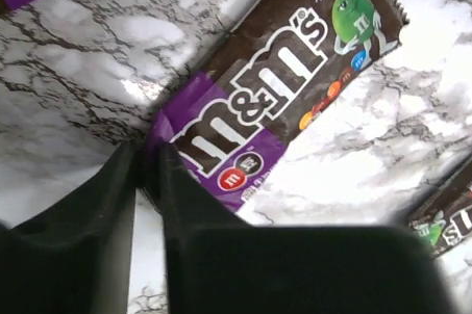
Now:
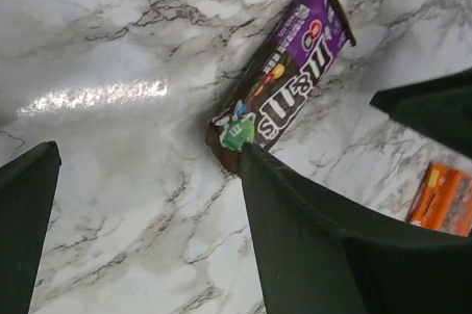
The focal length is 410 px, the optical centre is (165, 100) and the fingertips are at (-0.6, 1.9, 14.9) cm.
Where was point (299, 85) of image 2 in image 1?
out of view
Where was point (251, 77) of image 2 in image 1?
[456, 191]
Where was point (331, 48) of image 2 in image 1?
out of view
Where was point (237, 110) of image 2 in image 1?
[434, 218]
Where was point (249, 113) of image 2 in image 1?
[441, 220]
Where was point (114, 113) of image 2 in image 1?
[338, 206]
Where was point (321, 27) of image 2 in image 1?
out of view
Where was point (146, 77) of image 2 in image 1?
[370, 180]
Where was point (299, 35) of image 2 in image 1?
out of view
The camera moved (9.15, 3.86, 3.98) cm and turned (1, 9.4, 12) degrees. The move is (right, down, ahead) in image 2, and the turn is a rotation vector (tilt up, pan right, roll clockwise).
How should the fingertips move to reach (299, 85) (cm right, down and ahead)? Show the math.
Match in image 1: out of view, so can't triangulate
Depth ≈ 24.6 cm
Right of the camera = (x - centre x) * depth / focal length = (299 - 165) * 24.6 / 410 = 8.0 cm
Down from the camera = (y - centre y) * depth / focal length = (85 - 100) * 24.6 / 410 = -0.9 cm
From the fingertips = (right, down, depth) - fingertips = (8.0, -0.9, 24.6) - (-0.6, 1.9, 14.9) = (8.6, -2.8, 9.7) cm
Would the fingertips close on that exact spot? no
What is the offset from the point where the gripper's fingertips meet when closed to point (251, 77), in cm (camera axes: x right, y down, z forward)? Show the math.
Match in image 1: (456, 191)
Lens distortion: small
With the camera's turn undone = (456, 191) rotated by (-1, -9.4, -12) degrees = (377, 139)
Shift in x = 377 - 251 = 126 px
Pixels from centre = 377 - 165 = 212 px
Depth = (focal length * move right - pixels from centre * move ahead) / shift = (410 * 9.15 - 212 * 3.98) / 126 = (3751.5 - 843.76) / 126 = 2907.74 / 126 = 23.1 cm
Right of the camera = (x - centre x) * depth / focal length = (251 - 165) * 23.1 / 410 = 4.8 cm
Down from the camera = (y - centre y) * depth / focal length = (77 - 100) * 23.1 / 410 = -1.3 cm
From the fingertips = (right, down, depth) - fingertips = (4.8, -1.3, 23.1) - (-0.6, 1.9, 14.9) = (5.4, -3.2, 8.2) cm
Would the fingertips close on that exact spot? no
